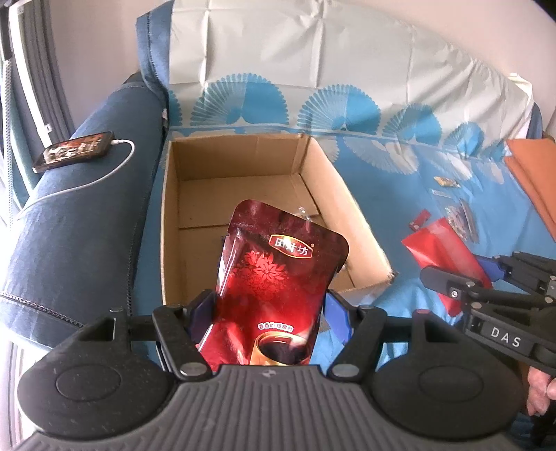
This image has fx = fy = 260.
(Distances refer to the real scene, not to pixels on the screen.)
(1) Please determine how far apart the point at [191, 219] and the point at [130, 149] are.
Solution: Roughly 17.0 centimetres
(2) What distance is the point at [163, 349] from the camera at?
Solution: Roughly 6.8 centimetres
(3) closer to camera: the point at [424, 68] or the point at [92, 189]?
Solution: The point at [92, 189]
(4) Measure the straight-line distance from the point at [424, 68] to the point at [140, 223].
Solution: Roughly 94.8 centimetres
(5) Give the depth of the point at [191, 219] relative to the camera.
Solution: Roughly 45.4 centimetres
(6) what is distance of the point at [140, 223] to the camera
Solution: Roughly 45.1 centimetres
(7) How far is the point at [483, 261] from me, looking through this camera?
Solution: Roughly 16.5 centimetres
